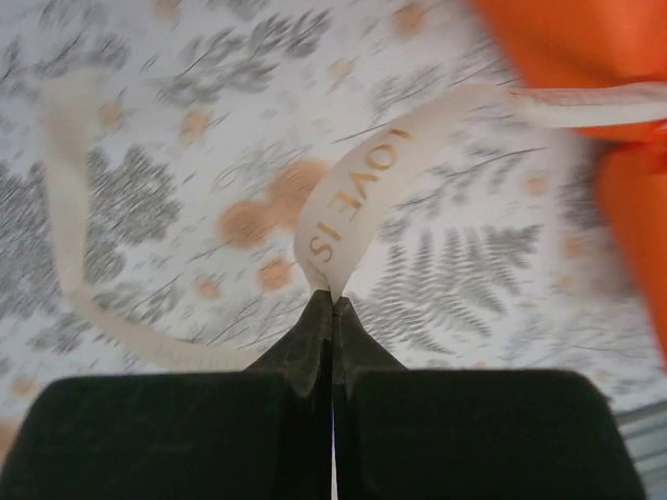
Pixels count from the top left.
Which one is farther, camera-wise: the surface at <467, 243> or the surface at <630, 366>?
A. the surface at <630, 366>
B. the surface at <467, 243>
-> A
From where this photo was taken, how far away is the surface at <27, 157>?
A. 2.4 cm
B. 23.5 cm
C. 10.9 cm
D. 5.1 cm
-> B
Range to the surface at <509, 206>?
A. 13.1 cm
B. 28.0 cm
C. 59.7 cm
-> B
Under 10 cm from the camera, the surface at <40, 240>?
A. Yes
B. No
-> B
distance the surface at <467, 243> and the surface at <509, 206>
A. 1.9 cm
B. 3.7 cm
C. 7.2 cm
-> B
